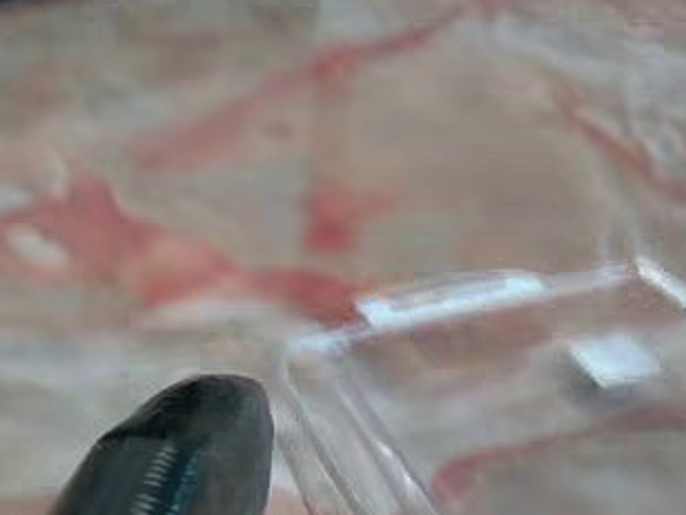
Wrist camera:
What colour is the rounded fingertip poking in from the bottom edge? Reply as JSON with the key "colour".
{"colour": "black"}
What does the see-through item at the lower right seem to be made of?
Clear plastic
Find the depth of the point at x=54, y=152. [cm] A rough figure will do. Say it as you would aloud.
thirty-three centimetres
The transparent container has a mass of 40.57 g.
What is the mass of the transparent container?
40.57 g
For this image, determine the depth of the box @ x=549, y=404. [cm] A rough figure will do. Say it as you would aloud.
twenty-two centimetres
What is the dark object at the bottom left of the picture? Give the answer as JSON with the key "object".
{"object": "gripper finger"}
